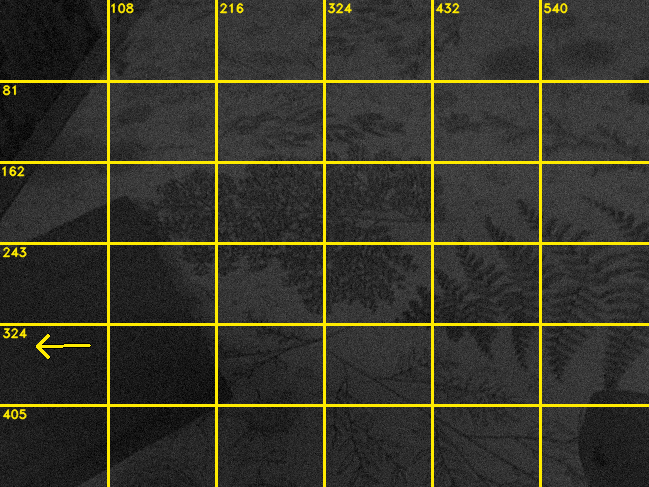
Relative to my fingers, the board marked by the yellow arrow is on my left.
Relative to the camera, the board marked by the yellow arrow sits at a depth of 25.1cm.
